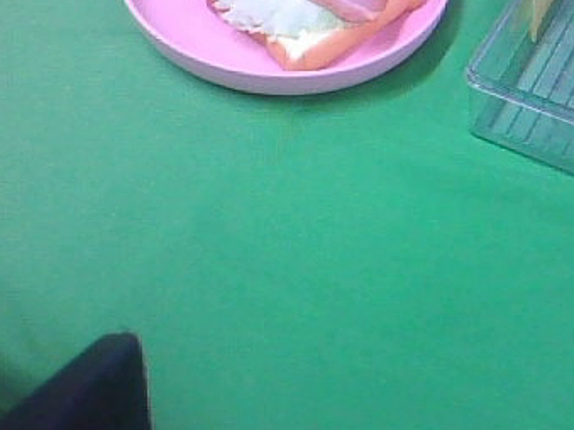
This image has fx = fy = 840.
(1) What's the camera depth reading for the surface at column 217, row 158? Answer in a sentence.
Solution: The camera is 458 millimeters from the surface at column 217, row 158.
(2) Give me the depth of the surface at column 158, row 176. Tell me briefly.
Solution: 453 millimeters from the camera.
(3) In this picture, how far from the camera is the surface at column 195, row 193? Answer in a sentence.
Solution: It's about 444 millimeters away.
